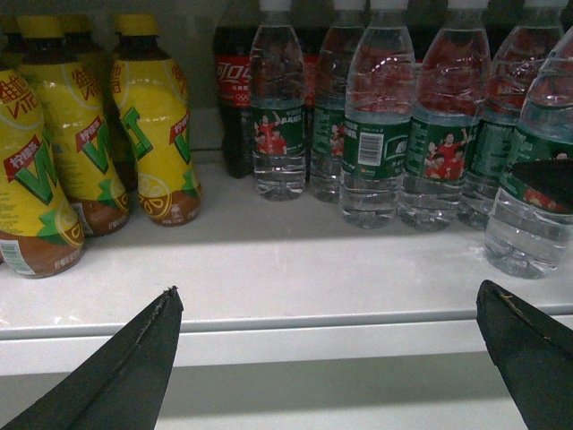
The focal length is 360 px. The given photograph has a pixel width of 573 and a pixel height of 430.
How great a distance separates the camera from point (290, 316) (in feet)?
0.936

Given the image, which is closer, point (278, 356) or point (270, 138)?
point (278, 356)

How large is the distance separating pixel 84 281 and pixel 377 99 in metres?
0.307

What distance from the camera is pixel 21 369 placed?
26.2cm

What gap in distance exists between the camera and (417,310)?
0.290 meters

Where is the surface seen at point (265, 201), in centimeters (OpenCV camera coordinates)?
(-3.7, -2.9, 45.0)

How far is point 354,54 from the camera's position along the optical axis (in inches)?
12.76

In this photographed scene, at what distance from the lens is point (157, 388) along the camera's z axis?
85 millimetres

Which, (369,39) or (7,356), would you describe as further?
(369,39)

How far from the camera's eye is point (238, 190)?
47.4 cm

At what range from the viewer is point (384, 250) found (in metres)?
0.360

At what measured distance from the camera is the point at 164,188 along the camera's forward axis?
1.200ft

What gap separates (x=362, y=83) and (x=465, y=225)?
19.5 cm

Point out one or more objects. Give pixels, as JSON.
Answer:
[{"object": "shelf", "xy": [269, 270]}]

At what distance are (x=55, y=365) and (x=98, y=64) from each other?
0.298 meters

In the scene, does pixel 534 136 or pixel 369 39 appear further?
pixel 369 39

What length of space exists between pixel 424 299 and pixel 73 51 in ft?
1.377

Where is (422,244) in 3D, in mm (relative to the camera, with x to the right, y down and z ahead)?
(130, 20, 369)
